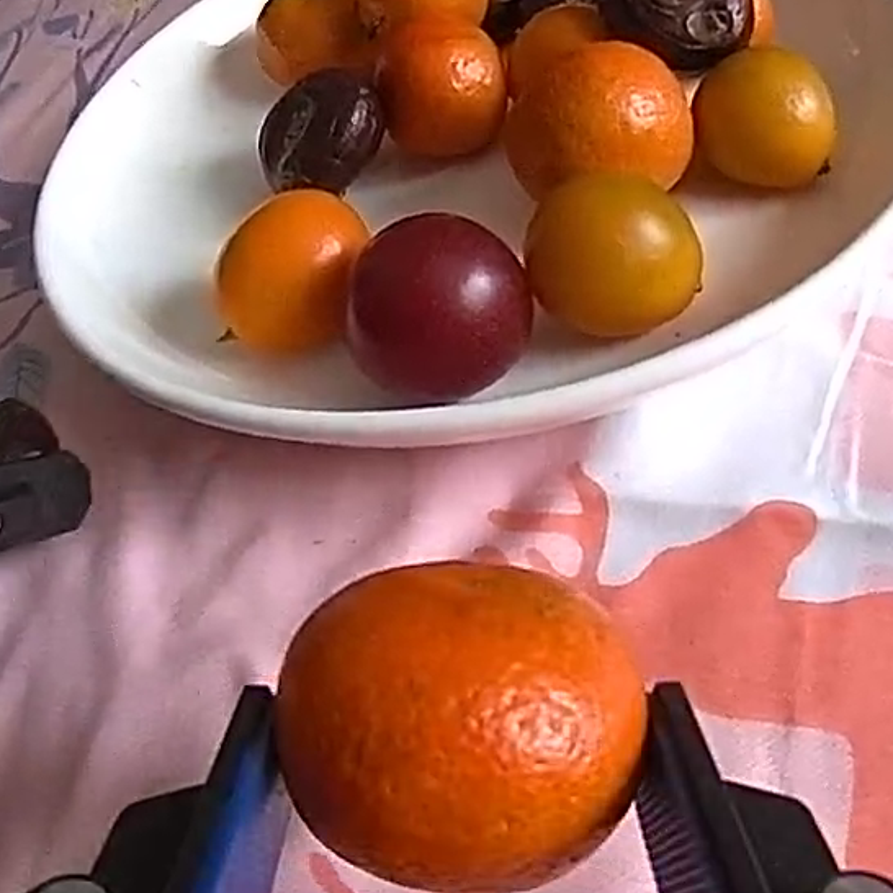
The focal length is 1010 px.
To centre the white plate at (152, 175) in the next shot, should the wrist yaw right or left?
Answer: Left
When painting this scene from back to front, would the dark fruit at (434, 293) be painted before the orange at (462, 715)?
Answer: Yes
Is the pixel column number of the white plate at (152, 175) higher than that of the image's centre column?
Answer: No
